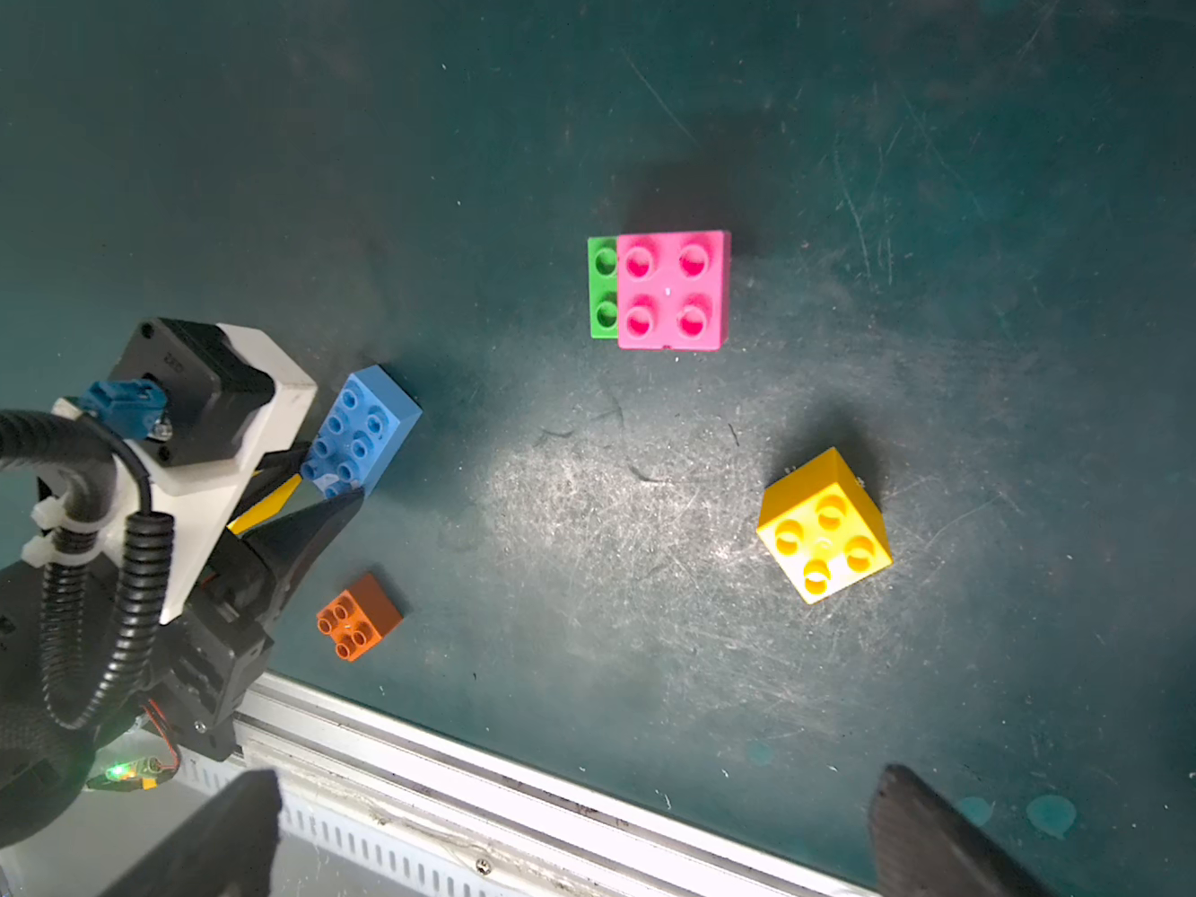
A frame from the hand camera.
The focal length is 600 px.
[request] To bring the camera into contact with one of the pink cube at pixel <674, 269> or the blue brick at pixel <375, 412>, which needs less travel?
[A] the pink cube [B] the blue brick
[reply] [A] the pink cube
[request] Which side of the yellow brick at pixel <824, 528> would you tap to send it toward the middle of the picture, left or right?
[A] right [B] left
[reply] [A] right
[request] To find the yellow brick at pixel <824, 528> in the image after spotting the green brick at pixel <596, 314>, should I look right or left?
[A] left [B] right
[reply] [B] right
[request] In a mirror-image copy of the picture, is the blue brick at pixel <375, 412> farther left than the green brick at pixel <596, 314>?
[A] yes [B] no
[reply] [B] no
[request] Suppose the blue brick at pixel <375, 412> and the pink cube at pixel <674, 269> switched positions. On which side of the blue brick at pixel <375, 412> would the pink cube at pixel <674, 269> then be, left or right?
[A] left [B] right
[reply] [A] left
